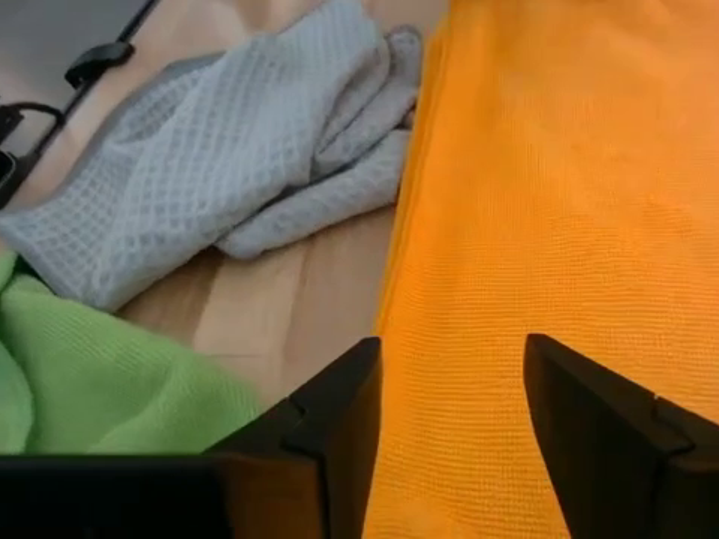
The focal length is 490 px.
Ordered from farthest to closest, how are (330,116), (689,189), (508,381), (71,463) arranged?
(330,116), (689,189), (508,381), (71,463)

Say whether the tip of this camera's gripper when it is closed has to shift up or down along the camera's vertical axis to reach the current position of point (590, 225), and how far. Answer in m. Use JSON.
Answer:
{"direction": "up", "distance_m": 0.037}

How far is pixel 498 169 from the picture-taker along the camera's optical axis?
218 millimetres

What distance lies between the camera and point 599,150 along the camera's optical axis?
20.8 centimetres

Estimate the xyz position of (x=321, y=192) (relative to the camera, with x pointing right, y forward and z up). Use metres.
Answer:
(-0.017, 0.223, 0.035)

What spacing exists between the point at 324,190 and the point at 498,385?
0.116 meters

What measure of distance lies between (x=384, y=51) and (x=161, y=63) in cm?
22.1

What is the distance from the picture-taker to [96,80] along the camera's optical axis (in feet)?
1.345

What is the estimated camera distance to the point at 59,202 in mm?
278

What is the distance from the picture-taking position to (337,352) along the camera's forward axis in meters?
0.191

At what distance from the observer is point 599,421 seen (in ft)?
0.225

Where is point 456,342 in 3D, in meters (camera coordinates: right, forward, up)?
(0.036, 0.175, -0.027)

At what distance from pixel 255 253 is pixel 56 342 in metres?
0.087

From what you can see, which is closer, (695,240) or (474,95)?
(695,240)

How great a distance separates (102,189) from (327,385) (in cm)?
23.8

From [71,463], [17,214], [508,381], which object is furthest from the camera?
[17,214]

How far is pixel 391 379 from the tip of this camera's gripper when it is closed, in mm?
71

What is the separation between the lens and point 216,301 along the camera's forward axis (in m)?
0.226

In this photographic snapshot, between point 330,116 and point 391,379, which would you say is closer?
point 391,379

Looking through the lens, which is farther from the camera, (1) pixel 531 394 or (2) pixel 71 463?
(1) pixel 531 394

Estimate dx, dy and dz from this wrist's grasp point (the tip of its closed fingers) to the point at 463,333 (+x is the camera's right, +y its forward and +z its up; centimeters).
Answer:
(1.8, 6.9, -0.4)

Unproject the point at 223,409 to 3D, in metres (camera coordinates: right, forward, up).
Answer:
(-0.047, 0.175, -0.049)

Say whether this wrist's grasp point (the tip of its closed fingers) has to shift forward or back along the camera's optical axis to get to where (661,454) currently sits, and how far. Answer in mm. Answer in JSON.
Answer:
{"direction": "back", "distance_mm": 53}

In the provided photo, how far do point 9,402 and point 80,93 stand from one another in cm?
29.1

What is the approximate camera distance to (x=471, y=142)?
0.229 m

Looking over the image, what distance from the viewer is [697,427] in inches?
2.38

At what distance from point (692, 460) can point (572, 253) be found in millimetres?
140
